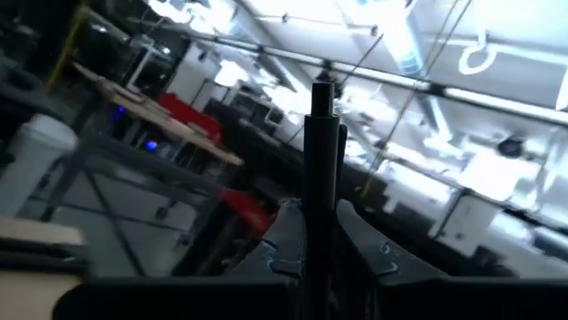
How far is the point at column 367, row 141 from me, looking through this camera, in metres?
4.092 metres
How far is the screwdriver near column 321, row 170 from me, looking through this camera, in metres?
0.093 metres
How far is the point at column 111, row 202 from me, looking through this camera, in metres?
2.851 metres
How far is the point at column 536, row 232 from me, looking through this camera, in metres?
3.119 metres
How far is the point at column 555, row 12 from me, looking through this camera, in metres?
1.881 metres
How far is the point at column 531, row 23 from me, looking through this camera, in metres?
2.034 metres
